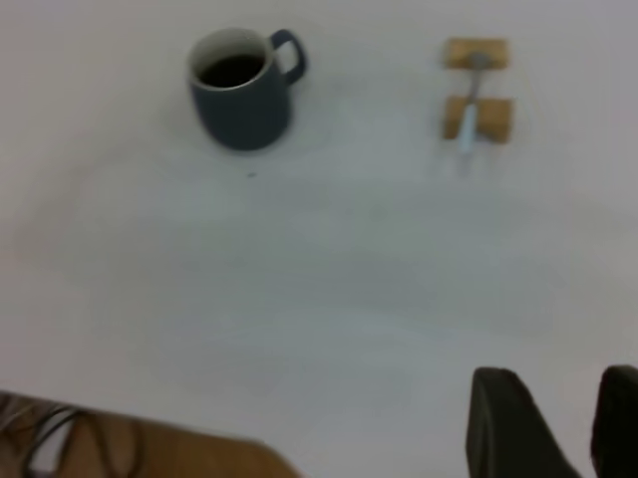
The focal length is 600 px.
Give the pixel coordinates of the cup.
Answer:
[242, 99]

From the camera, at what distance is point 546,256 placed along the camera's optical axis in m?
0.515

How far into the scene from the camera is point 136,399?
49.4cm

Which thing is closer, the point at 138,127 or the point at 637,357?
the point at 637,357

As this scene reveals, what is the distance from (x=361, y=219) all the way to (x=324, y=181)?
56 mm

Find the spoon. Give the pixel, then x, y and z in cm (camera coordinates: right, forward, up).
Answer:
(471, 99), at (14.7, 57.2, 13.7)

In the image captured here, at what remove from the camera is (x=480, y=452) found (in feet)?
0.362

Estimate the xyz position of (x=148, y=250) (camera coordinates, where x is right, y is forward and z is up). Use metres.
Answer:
(-0.153, 0.561, -0.006)

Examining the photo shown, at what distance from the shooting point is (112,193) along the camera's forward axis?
59.6 centimetres

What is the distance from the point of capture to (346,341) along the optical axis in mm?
498

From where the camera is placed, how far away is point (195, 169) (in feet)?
1.971

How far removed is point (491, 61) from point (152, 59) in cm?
36.7

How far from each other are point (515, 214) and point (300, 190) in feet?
0.643

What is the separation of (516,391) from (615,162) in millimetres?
512

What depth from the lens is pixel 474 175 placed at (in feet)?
1.847

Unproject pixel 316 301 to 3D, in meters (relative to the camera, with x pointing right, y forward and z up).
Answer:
(0.002, 0.517, -0.049)

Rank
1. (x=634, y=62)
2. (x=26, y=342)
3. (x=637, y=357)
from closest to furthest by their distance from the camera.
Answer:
(x=637, y=357) < (x=26, y=342) < (x=634, y=62)

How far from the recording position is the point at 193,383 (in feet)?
1.623

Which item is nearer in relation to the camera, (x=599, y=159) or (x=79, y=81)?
(x=599, y=159)
